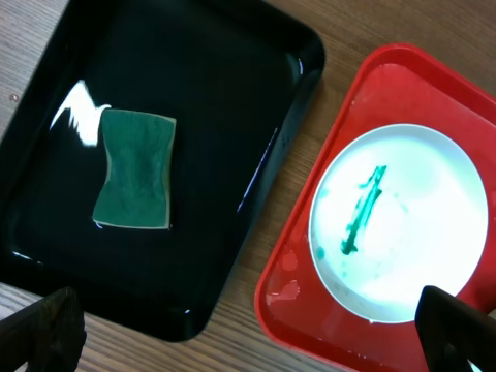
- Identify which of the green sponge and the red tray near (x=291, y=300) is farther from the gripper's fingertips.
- the red tray
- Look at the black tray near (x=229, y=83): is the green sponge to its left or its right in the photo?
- left
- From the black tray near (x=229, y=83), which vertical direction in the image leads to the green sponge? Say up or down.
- down
